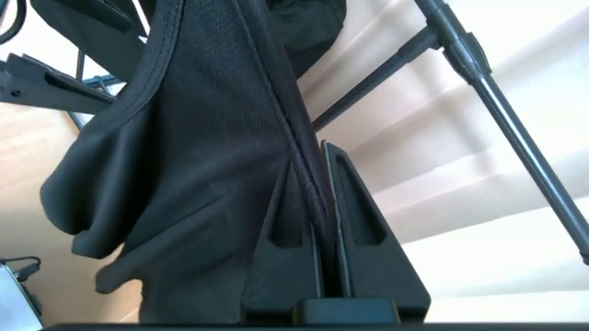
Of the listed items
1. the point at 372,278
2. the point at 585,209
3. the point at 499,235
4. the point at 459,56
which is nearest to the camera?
the point at 372,278

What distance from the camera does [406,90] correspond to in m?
0.61

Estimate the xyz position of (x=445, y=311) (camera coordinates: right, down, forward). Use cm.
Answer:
(41.4, 39.5, 79.2)

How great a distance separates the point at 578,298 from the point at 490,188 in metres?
0.26

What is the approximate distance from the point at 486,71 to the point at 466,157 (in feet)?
1.03

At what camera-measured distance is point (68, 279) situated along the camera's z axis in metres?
0.92

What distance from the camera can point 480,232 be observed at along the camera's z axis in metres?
0.61

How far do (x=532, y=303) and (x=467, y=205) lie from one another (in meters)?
0.26

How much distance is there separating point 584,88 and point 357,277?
46.8 cm

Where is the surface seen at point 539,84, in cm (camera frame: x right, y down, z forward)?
(33.7, -11.2, 39.8)

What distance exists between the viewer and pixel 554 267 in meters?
0.54

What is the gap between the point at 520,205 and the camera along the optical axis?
1.750 ft

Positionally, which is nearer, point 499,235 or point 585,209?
point 585,209

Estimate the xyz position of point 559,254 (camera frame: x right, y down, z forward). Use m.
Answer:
(0.475, 0.158, 0.520)

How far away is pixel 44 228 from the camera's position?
3.059 feet

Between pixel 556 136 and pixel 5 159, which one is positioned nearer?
pixel 556 136

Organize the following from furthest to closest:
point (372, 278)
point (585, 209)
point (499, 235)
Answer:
point (499, 235)
point (585, 209)
point (372, 278)

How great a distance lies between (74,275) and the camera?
3.071 ft

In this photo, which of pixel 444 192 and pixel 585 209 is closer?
pixel 585 209

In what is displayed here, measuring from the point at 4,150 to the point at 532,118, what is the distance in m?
1.39

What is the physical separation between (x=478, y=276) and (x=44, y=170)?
52.39 inches

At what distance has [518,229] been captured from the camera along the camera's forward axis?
55.4 centimetres

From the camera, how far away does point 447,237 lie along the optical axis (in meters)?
0.67
